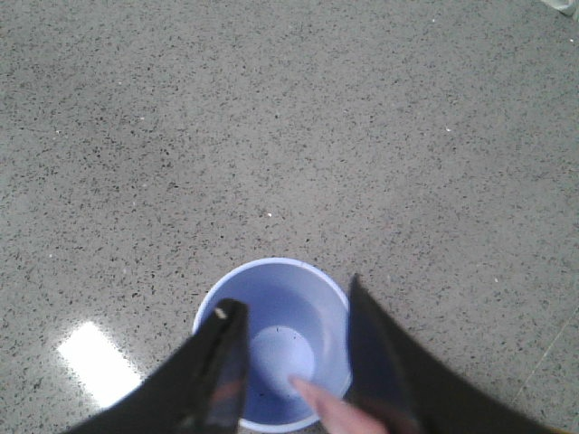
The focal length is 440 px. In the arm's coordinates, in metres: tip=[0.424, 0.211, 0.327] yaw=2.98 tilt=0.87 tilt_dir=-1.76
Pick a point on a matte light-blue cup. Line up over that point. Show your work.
Matte light-blue cup: at (298, 307)
Where the gripper would land: (289, 401)
Error right in the image ≈ 0.007 m
Error up in the image ≈ 0.051 m
Image right, in the arm's axes = (cos(yaw), sin(yaw)) = (cos(2.98), sin(2.98)) = (-0.987, 0.161)
Image up, in the arm's axes = (-sin(yaw), cos(yaw)) = (-0.161, -0.987)
Move = error right × image right + error up × image up = 0.007 × (-0.987, 0.161) + 0.051 × (-0.161, -0.987) = (-0.015, -0.049) m
Target = tip + move = (0.424, 0.211) + (-0.015, -0.049) = (0.409, 0.162) m
Length of the move = √((-0.015)² + (-0.049)²) = 0.051 m
Lined up before the move (within 0.02 m)? 0.051 ≥ 0.02, so no
